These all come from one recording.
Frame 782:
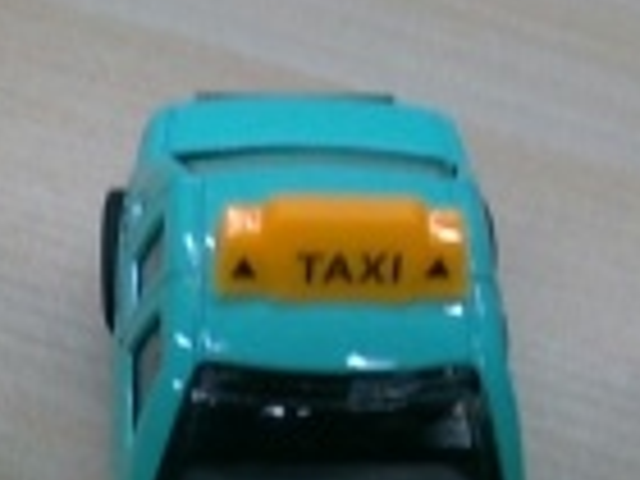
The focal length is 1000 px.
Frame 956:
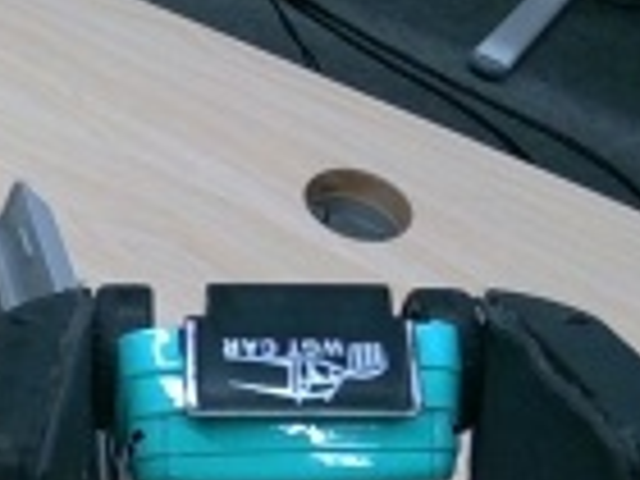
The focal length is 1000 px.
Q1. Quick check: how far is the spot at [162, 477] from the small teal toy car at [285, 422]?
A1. Approx. 12 millimetres.

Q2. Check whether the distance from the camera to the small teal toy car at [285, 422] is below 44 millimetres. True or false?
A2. False.

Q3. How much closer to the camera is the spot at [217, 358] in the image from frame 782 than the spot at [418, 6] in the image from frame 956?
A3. 1882 millimetres.

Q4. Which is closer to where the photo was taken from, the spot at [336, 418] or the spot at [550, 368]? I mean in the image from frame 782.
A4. The spot at [336, 418].

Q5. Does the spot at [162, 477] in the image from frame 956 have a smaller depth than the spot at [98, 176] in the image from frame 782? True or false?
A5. True.

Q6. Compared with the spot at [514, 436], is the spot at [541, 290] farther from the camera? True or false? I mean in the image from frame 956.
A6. True.

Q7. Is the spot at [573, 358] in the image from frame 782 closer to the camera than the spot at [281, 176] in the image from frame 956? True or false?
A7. True.

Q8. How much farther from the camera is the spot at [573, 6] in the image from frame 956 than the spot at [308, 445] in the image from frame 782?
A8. 2017 millimetres.

